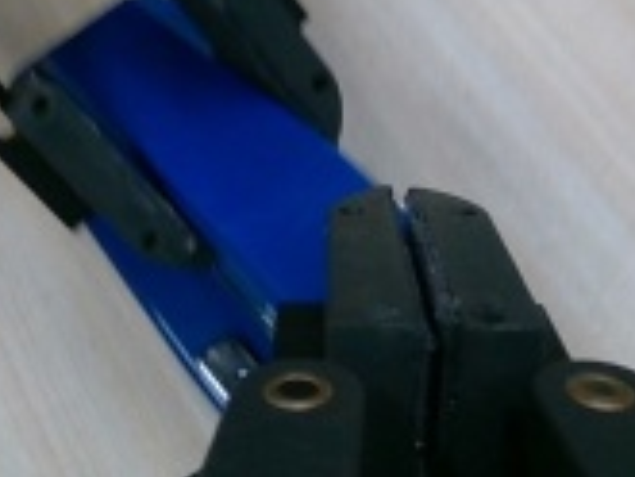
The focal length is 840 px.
Between the point at [398, 390] and the point at [629, 348], which is nearer the lens?
a) the point at [398, 390] b) the point at [629, 348]
a)
Camera-to-point at [13, 151] range?
a) 24.4 cm b) 13.1 cm c) 45.3 cm d) 7.0 cm
b)
What's the camera's distance to the point at [421, 436]?
a) 7.9 cm b) 14.3 cm
a)
distance from the point at [63, 240] to the point at [421, 436]?
a) 6.6 cm b) 13.4 cm
b)
Compare the depth of the point at [271, 367] and the point at [255, 132]; which is closer to the camera?
a) the point at [271, 367] b) the point at [255, 132]
a)
